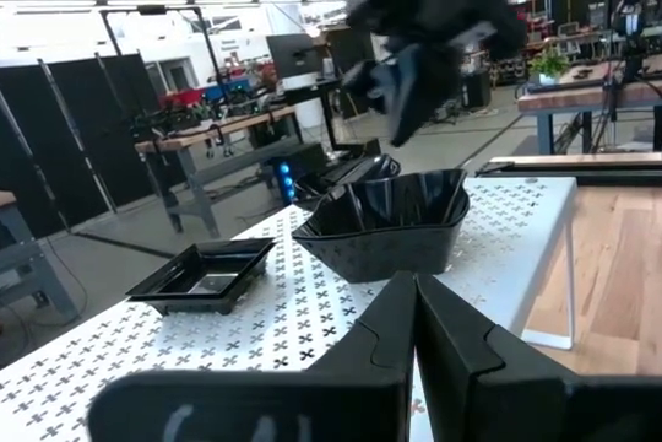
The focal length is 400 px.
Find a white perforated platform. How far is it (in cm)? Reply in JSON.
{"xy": [299, 311], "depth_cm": 21.1}
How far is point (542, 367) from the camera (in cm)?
5.9
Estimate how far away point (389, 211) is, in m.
0.268
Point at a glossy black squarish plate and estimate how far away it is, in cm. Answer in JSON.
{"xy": [204, 278], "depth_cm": 25.5}
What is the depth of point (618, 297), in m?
0.410
